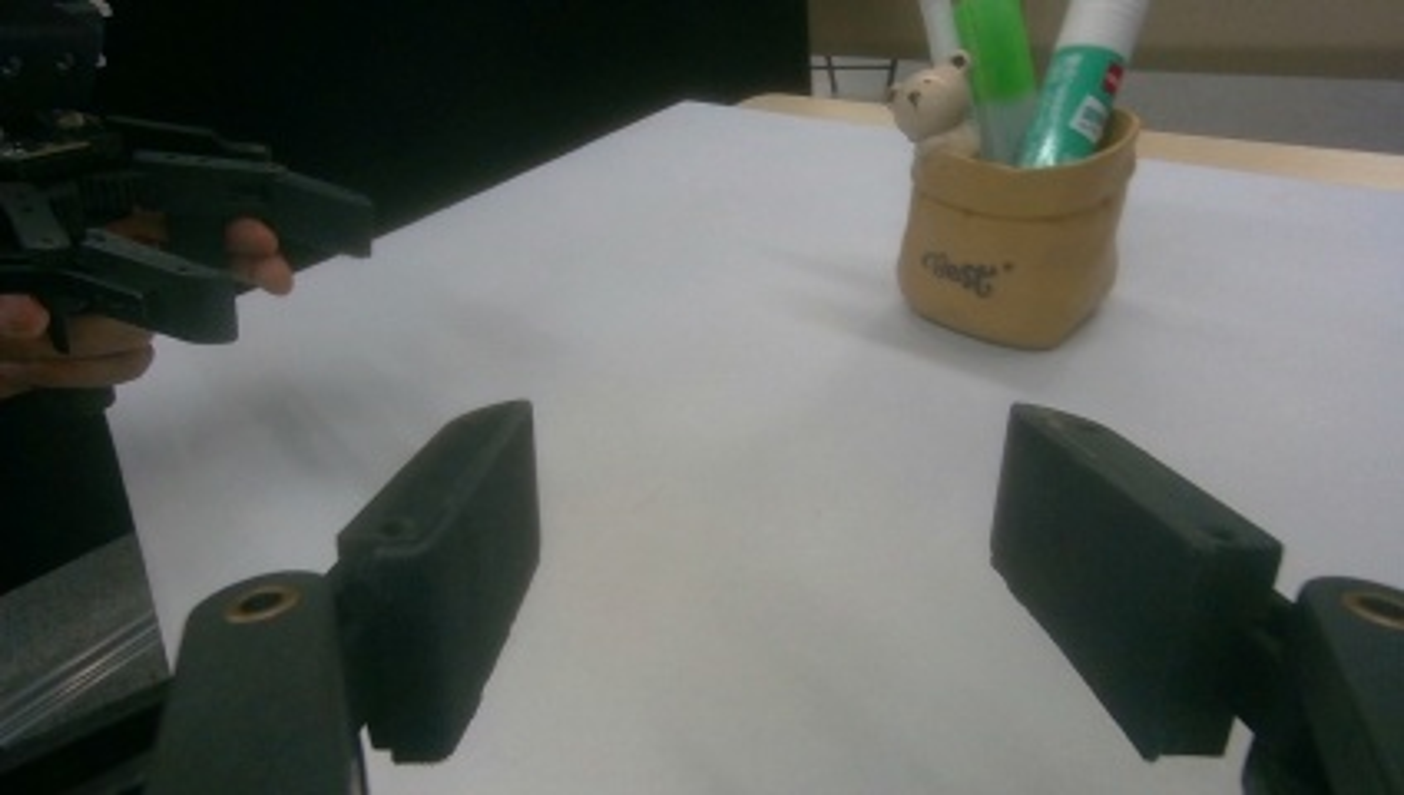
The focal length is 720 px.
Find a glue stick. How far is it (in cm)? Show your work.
Pixel: (1081, 91)
Opposite edges: (1047, 70), (1113, 92)
Size in the image = √((1113 − 1047)² + (92 − 70)²) = 70 px
Physical size ≈ 2.4 cm
Depth = focal length × physical size / size in the image = 720 × 2.4 / 70 = 24.7 cm
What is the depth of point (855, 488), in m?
0.246
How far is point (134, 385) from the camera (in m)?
0.401
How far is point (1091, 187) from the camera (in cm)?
24.3
